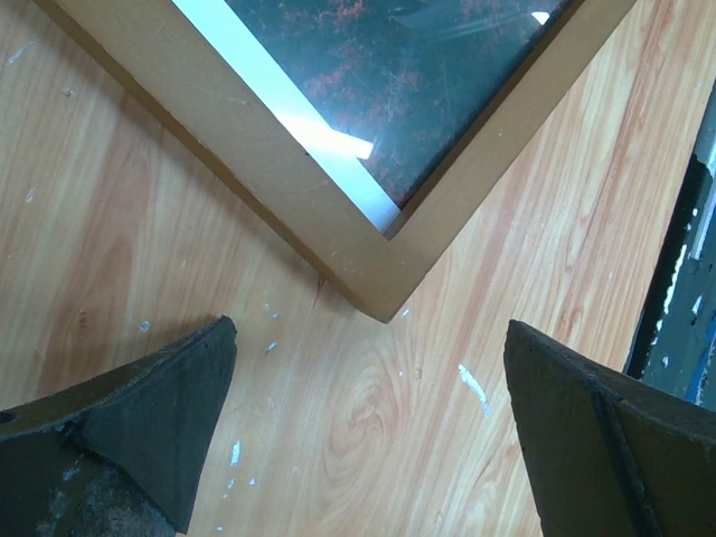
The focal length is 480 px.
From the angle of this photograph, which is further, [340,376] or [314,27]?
[340,376]

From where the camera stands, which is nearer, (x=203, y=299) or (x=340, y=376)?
(x=203, y=299)

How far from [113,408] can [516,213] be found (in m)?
0.174

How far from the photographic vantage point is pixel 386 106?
164 mm

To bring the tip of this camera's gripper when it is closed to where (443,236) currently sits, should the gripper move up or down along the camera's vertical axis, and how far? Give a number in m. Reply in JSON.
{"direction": "up", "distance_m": 0.030}

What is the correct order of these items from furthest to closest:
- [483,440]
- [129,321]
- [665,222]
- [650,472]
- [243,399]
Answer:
[665,222] → [483,440] → [243,399] → [129,321] → [650,472]

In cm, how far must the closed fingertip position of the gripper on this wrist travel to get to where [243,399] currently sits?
4.8

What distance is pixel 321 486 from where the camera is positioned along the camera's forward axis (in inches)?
7.15

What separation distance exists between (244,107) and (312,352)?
84mm

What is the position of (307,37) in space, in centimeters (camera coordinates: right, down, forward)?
(-1.5, -7.0, 14.7)

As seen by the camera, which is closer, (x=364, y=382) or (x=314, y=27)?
(x=314, y=27)

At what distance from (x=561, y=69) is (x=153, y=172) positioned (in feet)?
0.525

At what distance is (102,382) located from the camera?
3.75 inches

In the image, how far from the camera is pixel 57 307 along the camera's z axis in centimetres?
13.0

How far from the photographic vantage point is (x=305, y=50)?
14.8cm

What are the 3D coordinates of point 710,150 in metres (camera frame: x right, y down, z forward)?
(0.211, -0.071, 0.282)

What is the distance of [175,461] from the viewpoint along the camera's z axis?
10.8 cm

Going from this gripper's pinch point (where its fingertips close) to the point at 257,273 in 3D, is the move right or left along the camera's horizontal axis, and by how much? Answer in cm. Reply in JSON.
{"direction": "left", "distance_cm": 3.4}

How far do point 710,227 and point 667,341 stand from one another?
0.250ft

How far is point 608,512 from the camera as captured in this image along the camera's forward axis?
0.083m

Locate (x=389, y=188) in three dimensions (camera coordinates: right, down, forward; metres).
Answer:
(0.011, -0.028, 0.170)

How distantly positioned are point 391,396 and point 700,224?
9.10 inches

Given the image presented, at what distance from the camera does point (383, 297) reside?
0.164 meters

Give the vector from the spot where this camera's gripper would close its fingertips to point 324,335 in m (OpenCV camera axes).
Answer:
(-0.014, 0.005, 0.022)

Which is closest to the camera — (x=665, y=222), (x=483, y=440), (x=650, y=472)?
(x=650, y=472)

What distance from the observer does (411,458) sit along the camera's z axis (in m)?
0.202

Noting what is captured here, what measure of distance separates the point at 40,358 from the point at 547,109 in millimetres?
194
